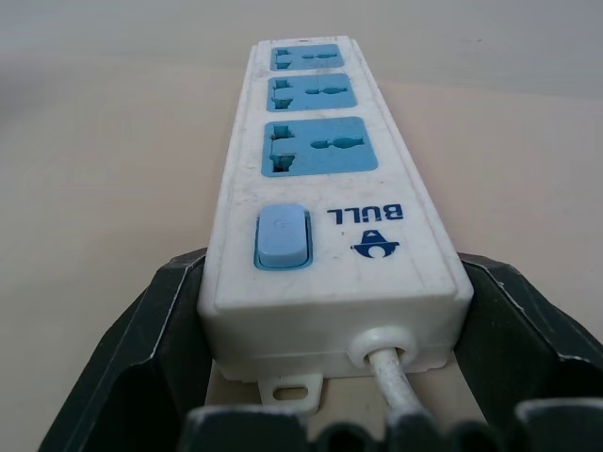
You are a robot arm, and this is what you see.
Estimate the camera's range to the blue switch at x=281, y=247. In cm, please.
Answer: 7.8 centimeters
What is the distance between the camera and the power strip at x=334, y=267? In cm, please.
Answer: 7.7 centimeters
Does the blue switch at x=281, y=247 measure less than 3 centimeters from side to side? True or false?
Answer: true
